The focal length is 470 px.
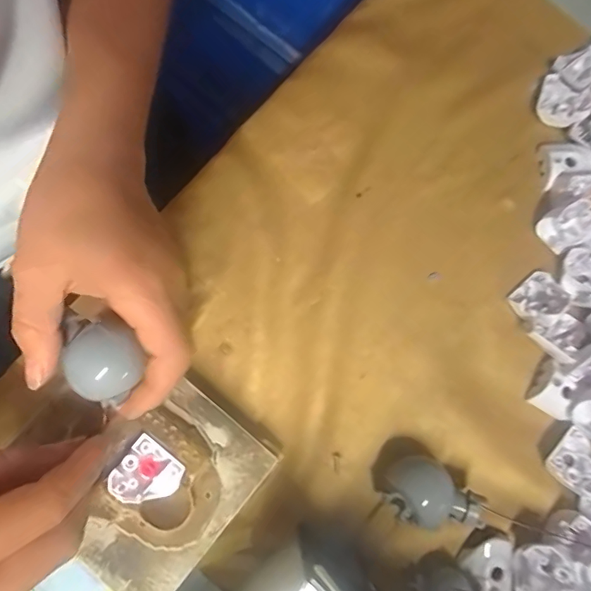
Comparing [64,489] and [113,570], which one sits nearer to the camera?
[64,489]

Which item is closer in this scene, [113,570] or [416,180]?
[113,570]

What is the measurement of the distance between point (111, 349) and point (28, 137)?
7.13 inches

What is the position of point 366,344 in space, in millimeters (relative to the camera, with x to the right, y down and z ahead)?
(44, 30, 290)

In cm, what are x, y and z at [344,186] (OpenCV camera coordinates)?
(3.2, -7.1, 30.6)

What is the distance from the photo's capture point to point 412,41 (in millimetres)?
327

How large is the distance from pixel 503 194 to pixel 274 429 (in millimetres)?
213

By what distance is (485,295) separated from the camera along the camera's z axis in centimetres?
30.0

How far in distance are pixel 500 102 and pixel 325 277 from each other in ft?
0.577

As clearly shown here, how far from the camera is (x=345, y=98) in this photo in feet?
1.038

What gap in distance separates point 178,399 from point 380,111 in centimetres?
22.2

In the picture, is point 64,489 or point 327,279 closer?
point 64,489

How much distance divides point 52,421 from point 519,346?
0.277m

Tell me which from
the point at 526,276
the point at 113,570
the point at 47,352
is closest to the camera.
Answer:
the point at 47,352

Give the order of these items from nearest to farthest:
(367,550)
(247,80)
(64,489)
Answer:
(64,489), (367,550), (247,80)

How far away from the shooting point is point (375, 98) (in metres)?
0.315

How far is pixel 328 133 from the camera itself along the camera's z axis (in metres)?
0.310

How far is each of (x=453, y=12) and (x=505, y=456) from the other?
305 millimetres

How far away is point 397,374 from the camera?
0.290 meters

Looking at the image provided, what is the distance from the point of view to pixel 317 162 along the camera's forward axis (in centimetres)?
30.7

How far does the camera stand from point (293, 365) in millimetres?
285

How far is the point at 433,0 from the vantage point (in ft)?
1.100

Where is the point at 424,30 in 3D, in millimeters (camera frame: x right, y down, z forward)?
(90, -185, 328)
